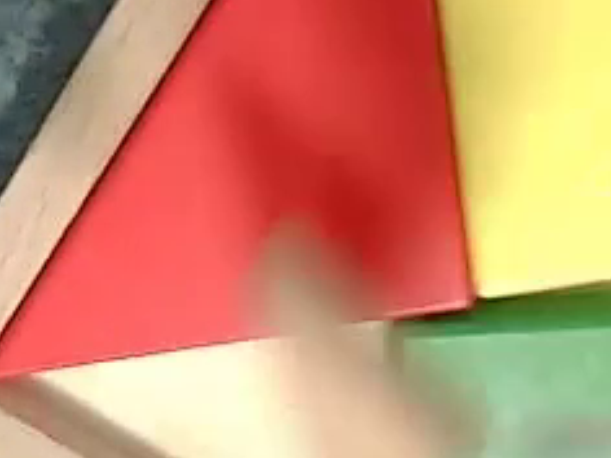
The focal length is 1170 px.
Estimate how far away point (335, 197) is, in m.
0.152
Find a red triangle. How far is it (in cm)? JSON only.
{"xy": [304, 109], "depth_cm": 14.8}
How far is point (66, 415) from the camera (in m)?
0.177
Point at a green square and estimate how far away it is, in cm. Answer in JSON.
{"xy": [563, 373], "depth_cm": 16.0}
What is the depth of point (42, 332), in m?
0.165
